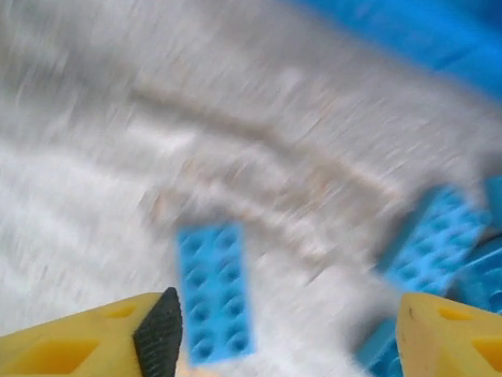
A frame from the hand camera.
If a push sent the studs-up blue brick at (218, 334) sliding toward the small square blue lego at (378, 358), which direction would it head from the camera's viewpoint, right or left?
right
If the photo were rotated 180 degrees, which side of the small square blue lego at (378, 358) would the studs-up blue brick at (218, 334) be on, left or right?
right
